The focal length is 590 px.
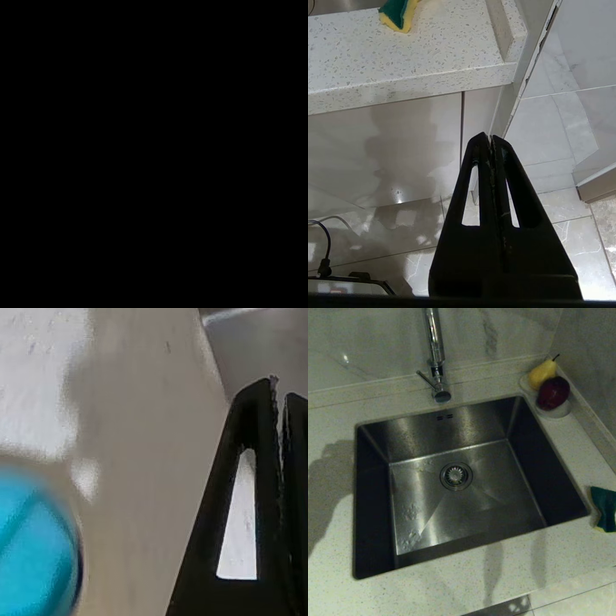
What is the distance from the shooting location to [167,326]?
0.452 m

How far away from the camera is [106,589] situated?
410mm

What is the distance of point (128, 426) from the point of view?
1.428 feet

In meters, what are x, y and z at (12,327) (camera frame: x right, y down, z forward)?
(-0.106, -0.103, 0.460)

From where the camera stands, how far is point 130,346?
450 millimetres

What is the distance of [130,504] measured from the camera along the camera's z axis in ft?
1.384

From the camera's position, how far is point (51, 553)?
401 mm

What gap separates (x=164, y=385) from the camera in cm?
44.1

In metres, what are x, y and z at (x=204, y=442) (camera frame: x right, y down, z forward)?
(0.038, -0.015, 0.428)

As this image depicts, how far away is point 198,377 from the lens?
1.445ft

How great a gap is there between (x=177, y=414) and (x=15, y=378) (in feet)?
0.409

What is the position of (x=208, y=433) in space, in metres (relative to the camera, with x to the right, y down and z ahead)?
(0.041, -0.021, 0.429)

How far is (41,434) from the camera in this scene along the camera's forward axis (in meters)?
0.439
